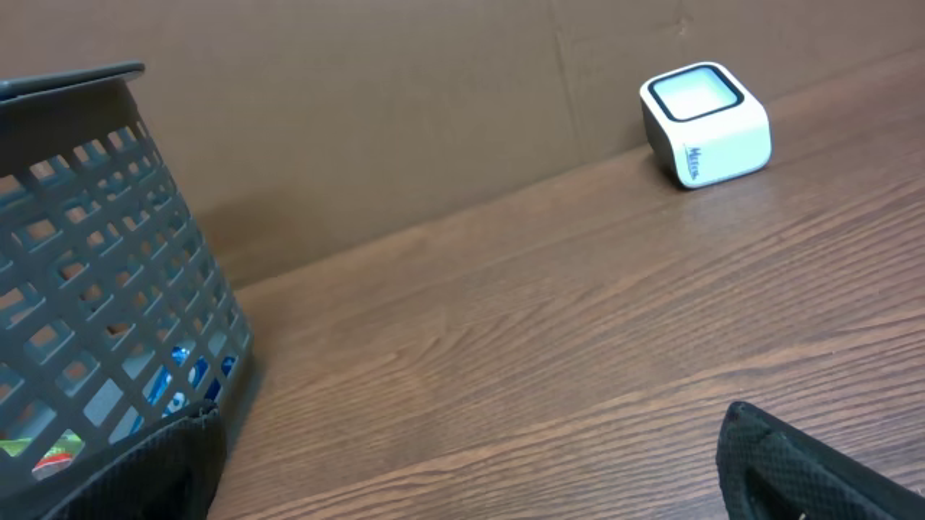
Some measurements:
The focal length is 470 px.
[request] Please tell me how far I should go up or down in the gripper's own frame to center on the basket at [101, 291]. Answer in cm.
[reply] Down by 6.5 cm.
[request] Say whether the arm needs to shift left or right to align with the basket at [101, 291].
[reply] Left.
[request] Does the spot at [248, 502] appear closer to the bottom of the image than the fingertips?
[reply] Yes.
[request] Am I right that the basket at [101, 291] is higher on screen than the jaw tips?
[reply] Yes.
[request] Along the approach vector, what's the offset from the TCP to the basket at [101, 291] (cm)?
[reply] ~16.9 cm.
